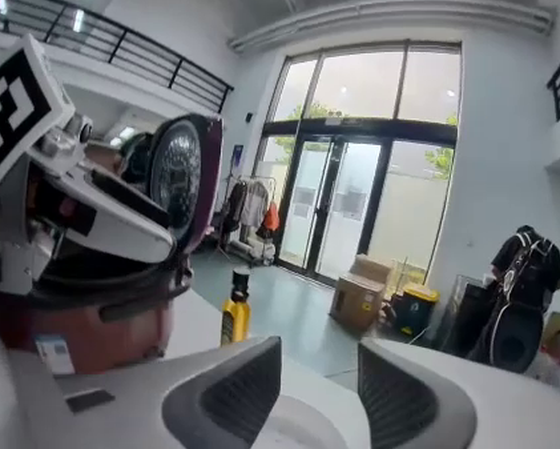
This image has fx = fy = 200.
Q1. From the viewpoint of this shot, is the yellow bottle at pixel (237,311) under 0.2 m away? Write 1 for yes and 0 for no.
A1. 0

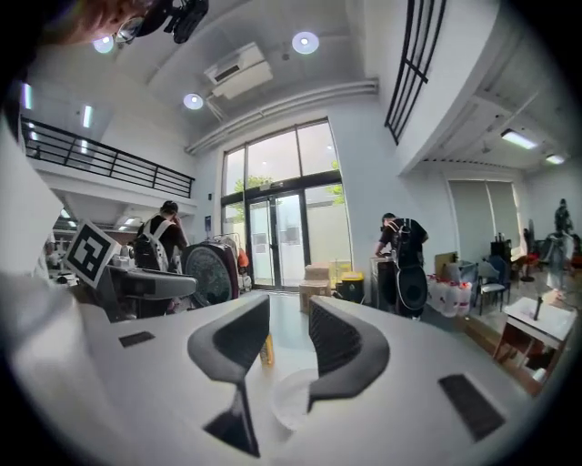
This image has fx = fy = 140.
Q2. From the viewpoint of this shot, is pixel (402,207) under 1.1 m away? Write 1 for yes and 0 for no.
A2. 0

